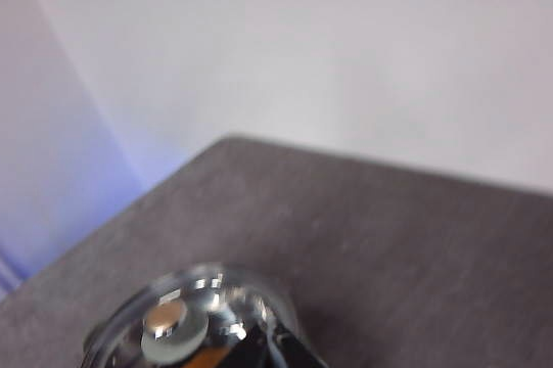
How far would my fingertips travel in a straight line to get to the lid @ 180,337?
A) 13in
B) 38in
C) 7in
D) 22in
Answer: A)
